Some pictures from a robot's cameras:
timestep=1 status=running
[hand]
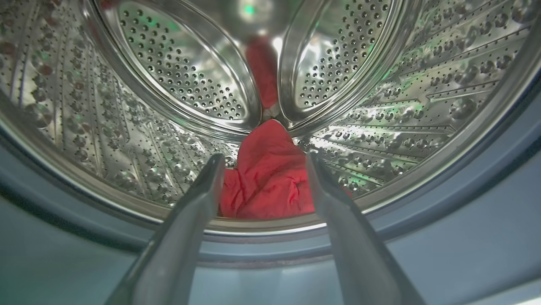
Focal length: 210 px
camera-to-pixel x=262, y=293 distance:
6.6 inches
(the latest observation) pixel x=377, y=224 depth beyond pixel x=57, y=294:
3.1 inches
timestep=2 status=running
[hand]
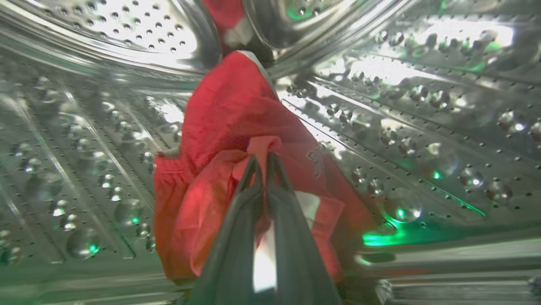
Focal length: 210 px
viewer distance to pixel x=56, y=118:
7.7 inches
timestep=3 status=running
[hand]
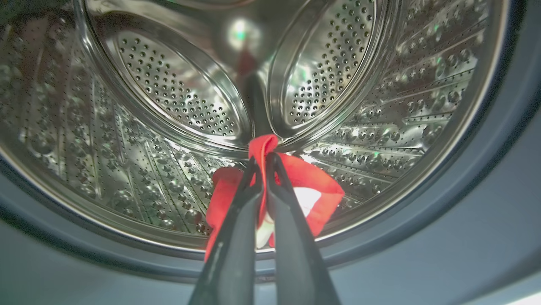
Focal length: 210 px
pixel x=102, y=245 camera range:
6.7 inches
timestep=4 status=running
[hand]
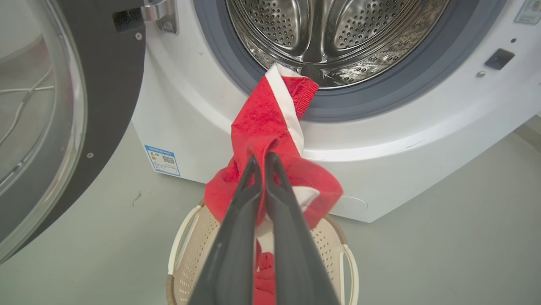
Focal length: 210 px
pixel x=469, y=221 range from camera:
26.1 inches
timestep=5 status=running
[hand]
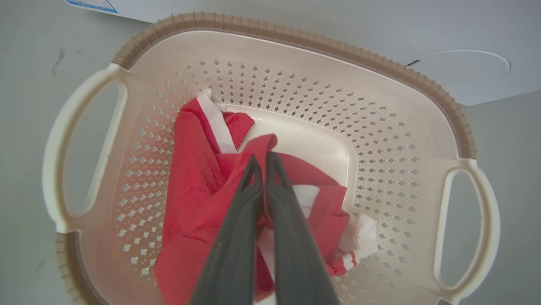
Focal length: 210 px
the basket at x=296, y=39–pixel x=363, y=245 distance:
8.9 inches
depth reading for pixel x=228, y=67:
8.5 inches
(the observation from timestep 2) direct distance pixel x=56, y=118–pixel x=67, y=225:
4.2 inches
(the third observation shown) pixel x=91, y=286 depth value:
5.7 inches
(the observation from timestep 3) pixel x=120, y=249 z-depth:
7.1 inches
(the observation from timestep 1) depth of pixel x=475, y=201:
5.3 inches
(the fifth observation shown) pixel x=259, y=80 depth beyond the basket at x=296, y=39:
2.6 inches
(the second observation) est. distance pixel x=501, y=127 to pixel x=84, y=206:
13.1 inches
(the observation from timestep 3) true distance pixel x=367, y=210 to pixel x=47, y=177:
10.9 inches
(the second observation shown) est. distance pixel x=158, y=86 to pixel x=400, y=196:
11.2 inches
